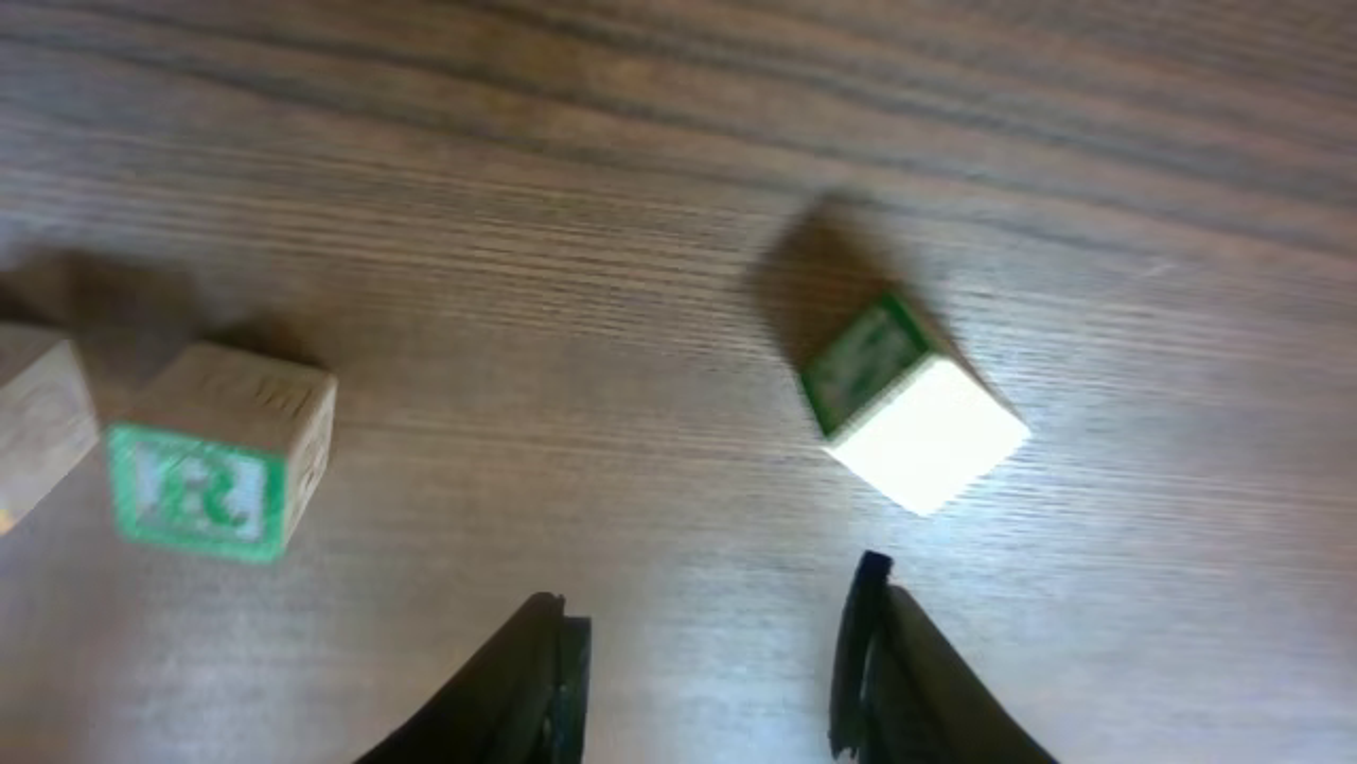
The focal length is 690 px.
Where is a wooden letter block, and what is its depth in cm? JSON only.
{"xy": [49, 425], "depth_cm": 13.9}
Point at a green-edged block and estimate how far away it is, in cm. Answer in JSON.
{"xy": [200, 489], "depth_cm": 13.0}
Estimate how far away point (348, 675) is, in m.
0.213
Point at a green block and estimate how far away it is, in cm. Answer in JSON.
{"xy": [878, 349], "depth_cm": 14.4}
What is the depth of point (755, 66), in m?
0.126
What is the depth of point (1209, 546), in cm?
21.5
